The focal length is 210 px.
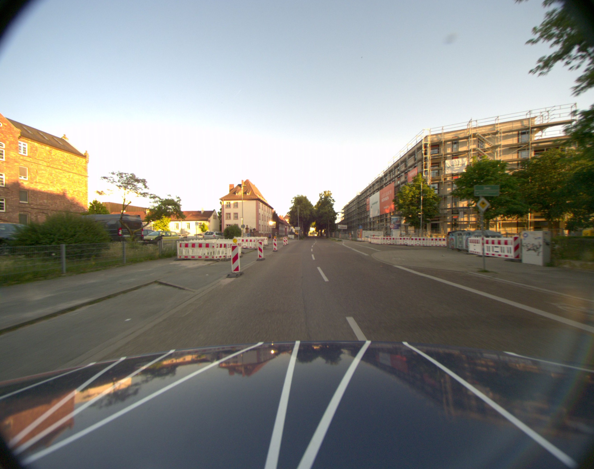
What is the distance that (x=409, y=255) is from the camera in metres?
14.5

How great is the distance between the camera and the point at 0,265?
7.09 metres

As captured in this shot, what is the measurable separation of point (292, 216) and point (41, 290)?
63889mm

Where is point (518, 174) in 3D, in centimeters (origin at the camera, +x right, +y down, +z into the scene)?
(2653, -749, 2511)

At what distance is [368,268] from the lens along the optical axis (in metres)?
9.59

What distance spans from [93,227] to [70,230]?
1.14 m

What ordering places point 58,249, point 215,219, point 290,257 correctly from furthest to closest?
point 215,219, point 290,257, point 58,249

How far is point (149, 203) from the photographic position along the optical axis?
48.2ft

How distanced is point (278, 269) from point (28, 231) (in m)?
10.2

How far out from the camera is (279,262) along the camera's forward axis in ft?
42.3

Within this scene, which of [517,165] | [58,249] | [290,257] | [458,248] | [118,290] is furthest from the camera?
[517,165]

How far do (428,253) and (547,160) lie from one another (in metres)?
20.1

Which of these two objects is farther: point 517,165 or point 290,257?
point 517,165

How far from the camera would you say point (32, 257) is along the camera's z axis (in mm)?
8328

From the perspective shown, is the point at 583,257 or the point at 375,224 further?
the point at 375,224

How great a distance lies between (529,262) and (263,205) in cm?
6291

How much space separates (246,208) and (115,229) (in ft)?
153

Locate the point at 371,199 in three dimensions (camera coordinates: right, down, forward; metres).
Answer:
(20.80, -10.58, 59.06)

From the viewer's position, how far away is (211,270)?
32.5 feet

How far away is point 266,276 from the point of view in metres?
8.63

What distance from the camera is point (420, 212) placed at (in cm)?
2886

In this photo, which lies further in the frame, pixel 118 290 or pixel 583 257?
pixel 583 257

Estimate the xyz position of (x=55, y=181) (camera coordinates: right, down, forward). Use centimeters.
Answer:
(-4373, -1003, 3758)
